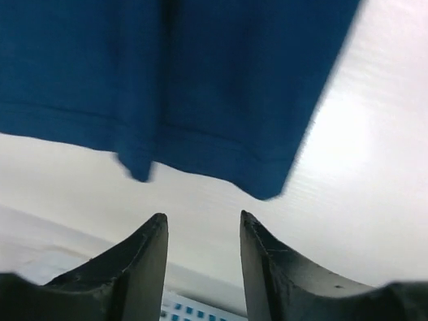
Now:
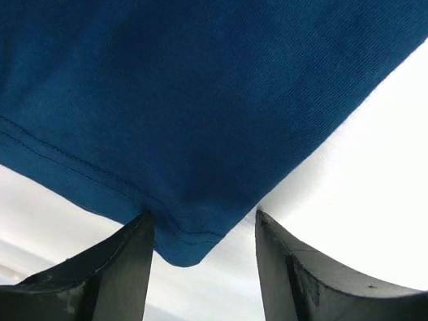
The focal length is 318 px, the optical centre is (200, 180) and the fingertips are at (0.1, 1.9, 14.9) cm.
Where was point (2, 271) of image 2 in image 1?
[70, 253]
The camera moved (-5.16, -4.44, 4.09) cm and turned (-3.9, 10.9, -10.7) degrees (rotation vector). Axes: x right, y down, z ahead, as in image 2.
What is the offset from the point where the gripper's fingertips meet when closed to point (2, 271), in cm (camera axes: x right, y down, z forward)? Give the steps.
In image 1: (70, 253)
Lens distortion: small
Without the rotation = (70, 253) rotated by (3.9, -10.9, 10.7) degrees = (-16, 204)
Disparity in y = 204 - 271 = -67 px
Pixels from centre = 204 - 180 = 24 px
Depth = (focal length · move down - pixels from centre · move ahead) / disparity = (318 · (-4.44) - 24 · 4.09) / (-67) = (-1411.92 - 98.16) / (-67) = -1510.08 / (-67) = 22.5 cm
Right of the camera ≈ -14.2 cm
Down from the camera ≈ 6.5 cm
From the fingertips = (right, down, depth) - fingertips = (-14.2, 6.5, 22.5) - (0.1, 1.9, 14.9) = (-14.3, 4.6, 7.6) cm
Would closing now pinch that exact spot? no
